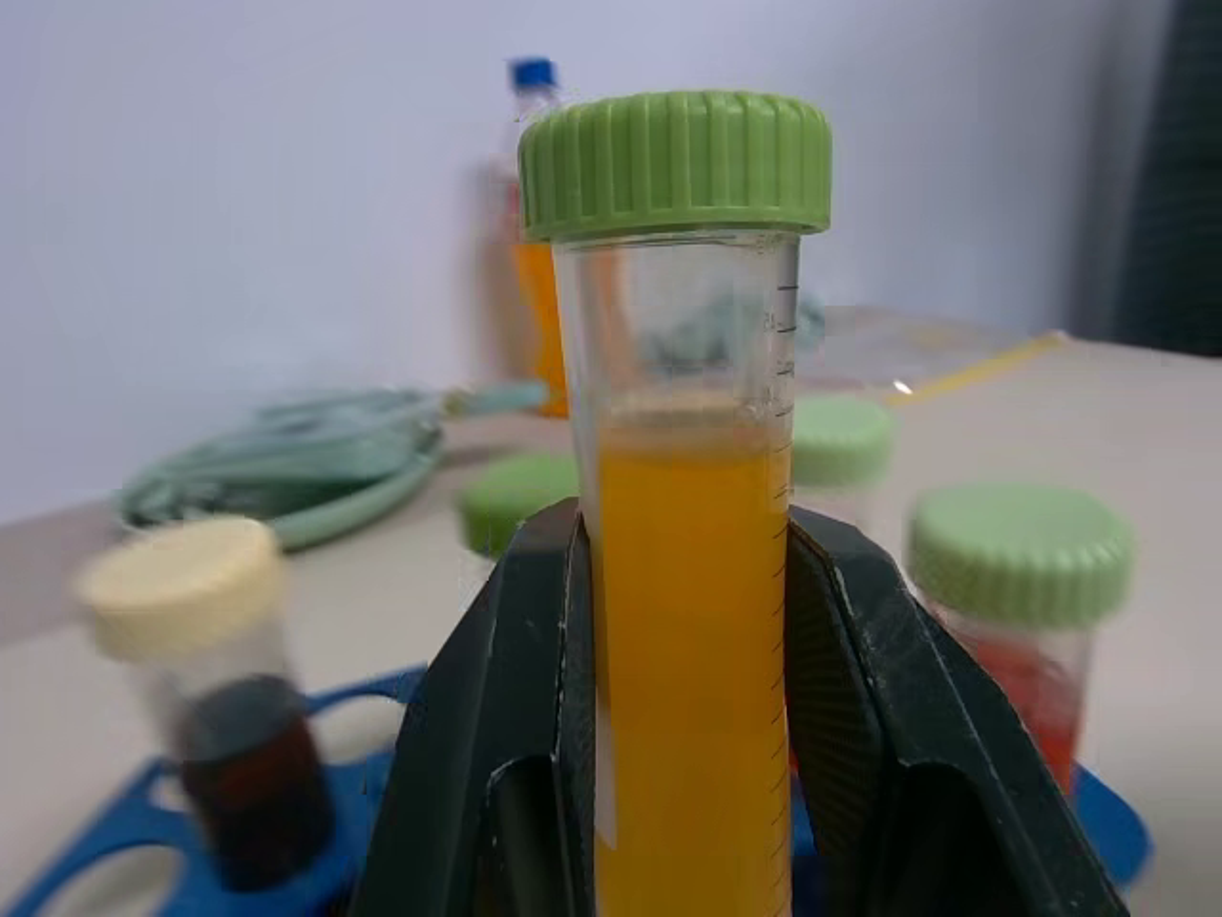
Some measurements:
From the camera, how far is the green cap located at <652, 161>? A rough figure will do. Roughly 7cm.
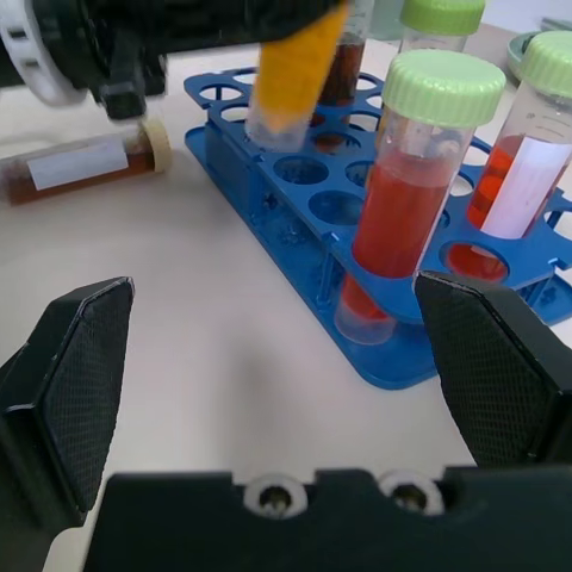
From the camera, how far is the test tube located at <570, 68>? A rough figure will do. Roughly 15cm.
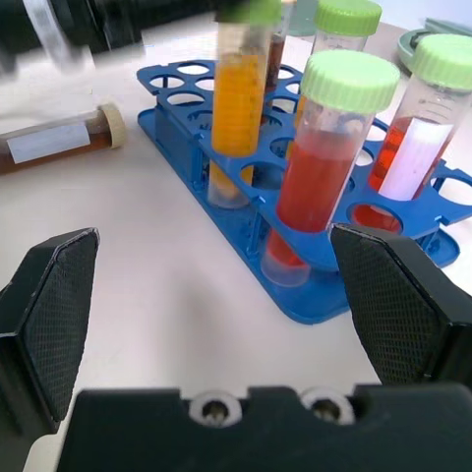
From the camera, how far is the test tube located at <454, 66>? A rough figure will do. Roughly 16cm.
